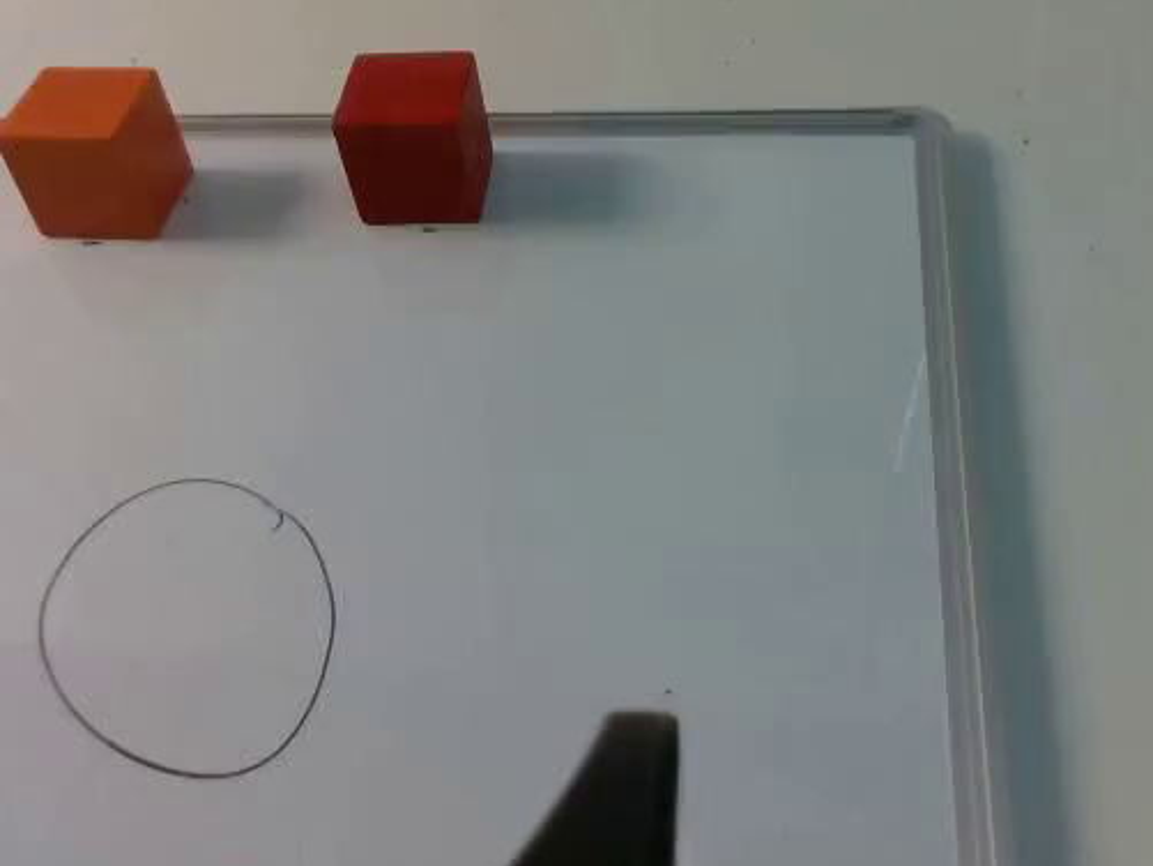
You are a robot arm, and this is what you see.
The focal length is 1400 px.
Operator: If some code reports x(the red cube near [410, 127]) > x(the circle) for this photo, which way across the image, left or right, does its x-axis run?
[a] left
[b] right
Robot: b
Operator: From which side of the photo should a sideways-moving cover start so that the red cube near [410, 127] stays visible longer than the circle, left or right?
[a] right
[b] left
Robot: b
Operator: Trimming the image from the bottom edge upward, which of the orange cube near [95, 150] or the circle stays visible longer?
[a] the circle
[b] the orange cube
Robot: b
